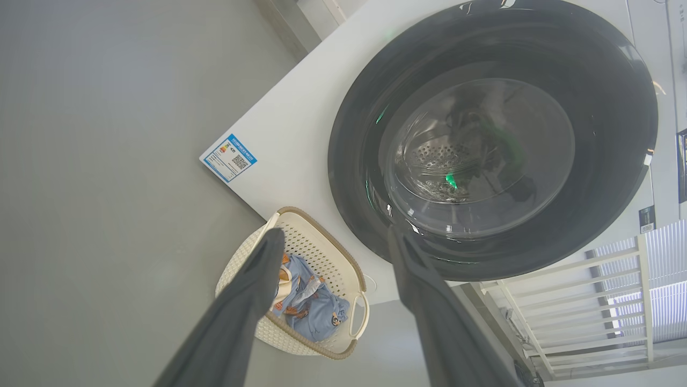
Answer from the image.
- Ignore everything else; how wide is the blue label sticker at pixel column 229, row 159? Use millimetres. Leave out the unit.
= 64
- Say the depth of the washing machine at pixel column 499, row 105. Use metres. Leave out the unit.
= 0.397
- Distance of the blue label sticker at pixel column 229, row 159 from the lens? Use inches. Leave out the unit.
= 20.0
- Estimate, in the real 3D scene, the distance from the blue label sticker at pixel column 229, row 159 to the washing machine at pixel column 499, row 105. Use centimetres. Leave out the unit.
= 47.3
